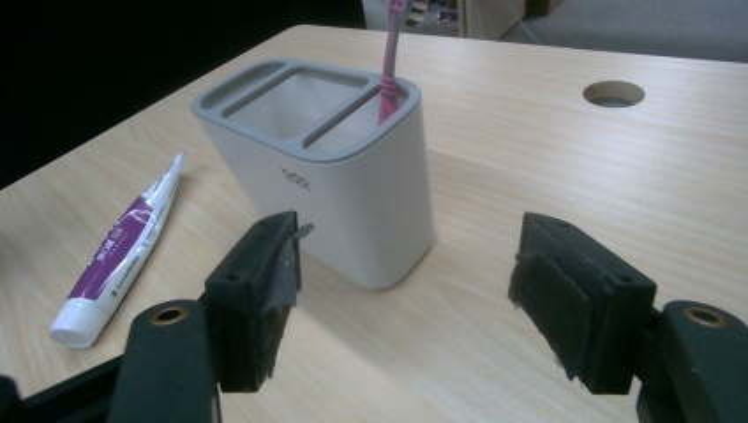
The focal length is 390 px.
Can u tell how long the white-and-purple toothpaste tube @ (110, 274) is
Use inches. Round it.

7 inches

